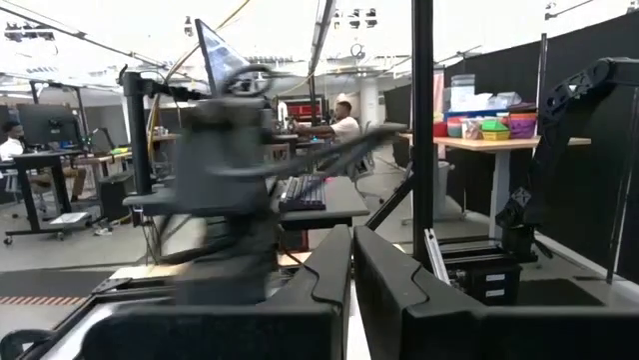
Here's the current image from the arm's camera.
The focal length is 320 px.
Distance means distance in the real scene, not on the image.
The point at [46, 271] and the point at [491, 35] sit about five hundred one centimetres from each other.
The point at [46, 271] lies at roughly two hundred seventy-eight centimetres from the camera.
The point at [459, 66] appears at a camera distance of three hundred fifty-five centimetres.
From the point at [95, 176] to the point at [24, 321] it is two hundred fifty-nine centimetres.
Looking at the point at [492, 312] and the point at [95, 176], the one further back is the point at [95, 176].
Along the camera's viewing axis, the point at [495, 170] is two hundred twenty-six centimetres out.
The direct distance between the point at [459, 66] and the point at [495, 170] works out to one hundred seventy-eight centimetres.
